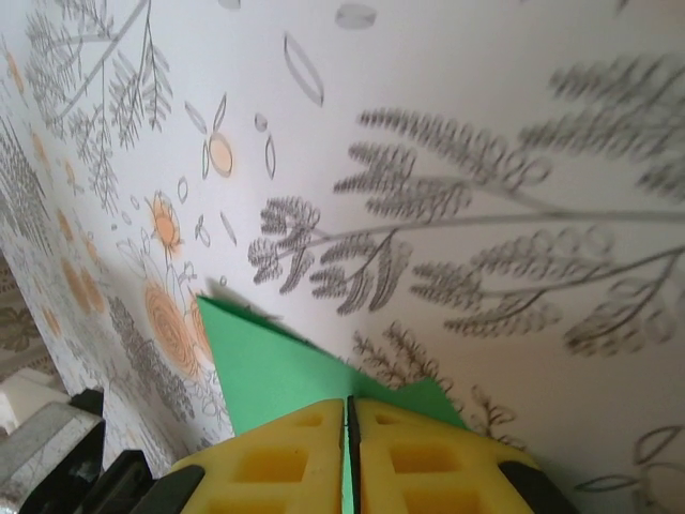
Query: Which is nearer to us in this shot, point (71, 293) or point (314, 92)?
Result: point (314, 92)
Query: If you measured from the camera, how much farther would point (84, 386) be than point (196, 267)?
Result: roughly 11.5 inches
Query: Let me know the depth of point (352, 100).
Result: roughly 2.6 inches
